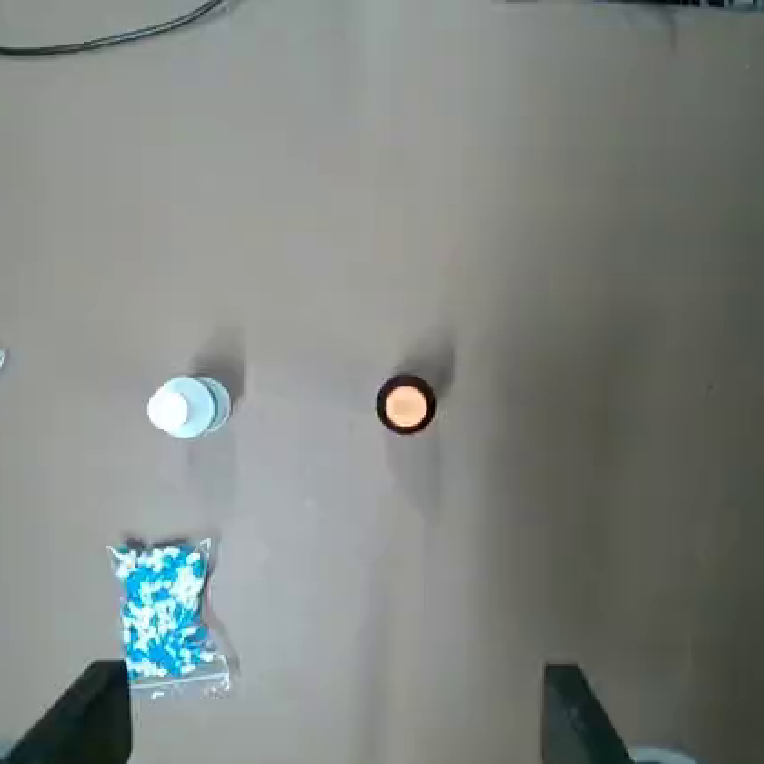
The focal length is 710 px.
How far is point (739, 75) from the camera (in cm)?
56.0
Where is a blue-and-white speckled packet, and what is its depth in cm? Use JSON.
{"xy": [168, 610], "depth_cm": 60.6}
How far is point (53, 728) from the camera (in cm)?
11.2
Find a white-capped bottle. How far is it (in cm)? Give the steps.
Position in the image: (188, 404)
Endpoints: (189, 377), (189, 439)
Span in the image = 439 - 377 = 62 px
Real span ≈ 4.7 cm
Distance from the camera = focal length * real span / span in the image = 710 * 4.7 / 62 = 53.8 cm
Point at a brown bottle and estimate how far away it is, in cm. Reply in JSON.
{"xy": [404, 404], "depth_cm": 49.7}
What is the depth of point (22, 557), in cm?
61.6
